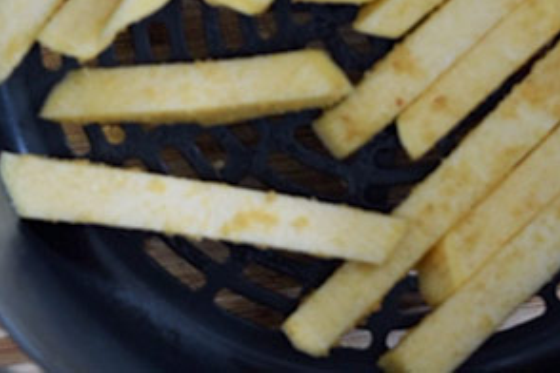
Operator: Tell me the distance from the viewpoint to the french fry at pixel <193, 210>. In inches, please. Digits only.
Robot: 17.4
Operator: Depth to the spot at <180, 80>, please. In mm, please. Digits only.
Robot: 449
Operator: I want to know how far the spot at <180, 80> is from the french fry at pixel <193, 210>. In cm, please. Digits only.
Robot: 3.0
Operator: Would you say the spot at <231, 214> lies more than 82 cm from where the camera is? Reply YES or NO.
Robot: NO
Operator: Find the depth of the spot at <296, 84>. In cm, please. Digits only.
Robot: 44.8
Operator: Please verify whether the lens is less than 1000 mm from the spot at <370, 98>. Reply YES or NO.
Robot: YES
